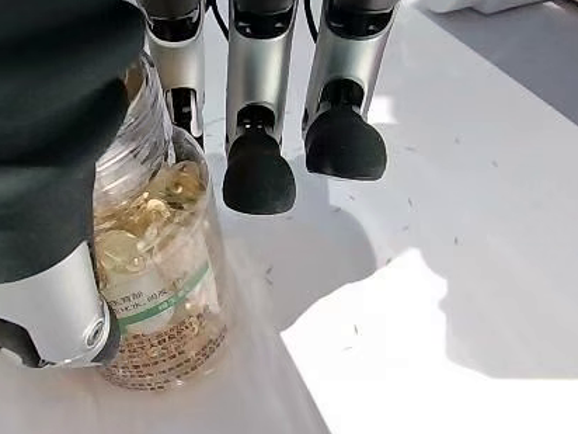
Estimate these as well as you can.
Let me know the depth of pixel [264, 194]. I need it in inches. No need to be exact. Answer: About 5 inches
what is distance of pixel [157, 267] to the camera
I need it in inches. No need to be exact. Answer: About 4 inches
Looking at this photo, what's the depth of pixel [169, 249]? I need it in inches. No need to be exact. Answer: About 4 inches
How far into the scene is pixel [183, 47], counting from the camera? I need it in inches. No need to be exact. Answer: About 4 inches
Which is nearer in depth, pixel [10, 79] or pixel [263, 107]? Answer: Pixel [10, 79]
